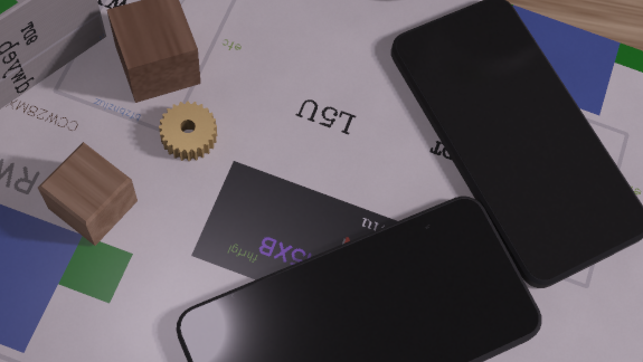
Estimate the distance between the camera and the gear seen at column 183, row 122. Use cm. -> 44.9 centimetres
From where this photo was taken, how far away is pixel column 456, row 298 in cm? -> 42.5 centimetres
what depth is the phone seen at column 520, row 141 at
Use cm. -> 45.8 centimetres
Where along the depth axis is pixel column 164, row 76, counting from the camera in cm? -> 44.8 centimetres
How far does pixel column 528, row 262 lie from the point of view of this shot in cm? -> 43.5 centimetres
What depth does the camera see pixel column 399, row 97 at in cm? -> 47.2 centimetres
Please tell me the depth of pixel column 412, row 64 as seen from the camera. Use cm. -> 47.0 centimetres
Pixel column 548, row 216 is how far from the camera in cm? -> 44.4 centimetres
